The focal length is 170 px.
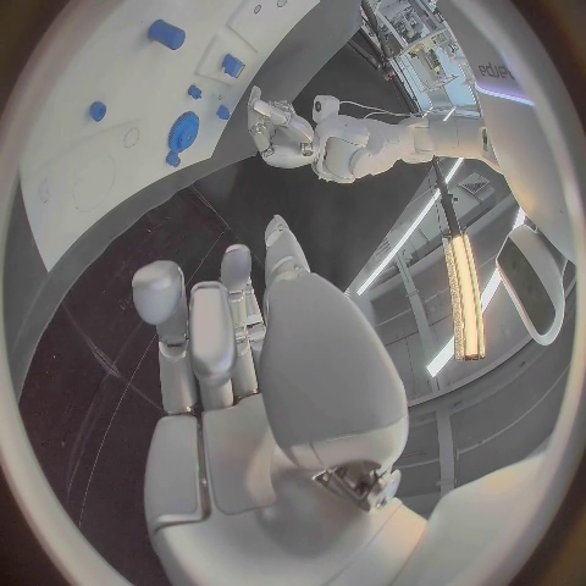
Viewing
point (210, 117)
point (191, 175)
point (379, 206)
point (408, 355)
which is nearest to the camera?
point (210, 117)

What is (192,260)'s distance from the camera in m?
0.754

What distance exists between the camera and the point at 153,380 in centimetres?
51.8

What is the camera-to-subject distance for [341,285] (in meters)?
1.412

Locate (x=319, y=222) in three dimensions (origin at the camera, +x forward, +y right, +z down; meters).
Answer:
(1.169, 0.236, -0.413)

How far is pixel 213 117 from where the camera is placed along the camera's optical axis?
0.238 m

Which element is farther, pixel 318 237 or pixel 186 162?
pixel 318 237

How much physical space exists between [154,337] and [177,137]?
2.195ft

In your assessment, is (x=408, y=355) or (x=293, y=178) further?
(x=408, y=355)

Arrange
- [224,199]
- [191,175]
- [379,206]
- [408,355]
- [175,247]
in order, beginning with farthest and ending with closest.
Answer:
[408,355], [379,206], [224,199], [175,247], [191,175]

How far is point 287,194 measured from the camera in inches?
41.37

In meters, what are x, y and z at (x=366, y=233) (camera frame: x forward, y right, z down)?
(1.247, 0.660, -0.390)

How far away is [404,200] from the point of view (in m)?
1.160

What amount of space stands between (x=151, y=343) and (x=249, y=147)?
0.783 meters

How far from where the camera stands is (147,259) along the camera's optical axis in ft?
1.850

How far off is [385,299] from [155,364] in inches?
133.99

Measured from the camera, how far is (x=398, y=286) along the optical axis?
2.747 m

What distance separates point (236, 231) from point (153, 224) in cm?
47.1

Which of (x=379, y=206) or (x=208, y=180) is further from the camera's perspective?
(x=379, y=206)

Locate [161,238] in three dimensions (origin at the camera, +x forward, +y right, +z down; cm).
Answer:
(62.3, -58.8, -20.1)

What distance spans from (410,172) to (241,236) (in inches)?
58.21

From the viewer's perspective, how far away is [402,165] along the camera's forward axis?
1.021 m

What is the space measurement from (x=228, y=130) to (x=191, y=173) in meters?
0.134
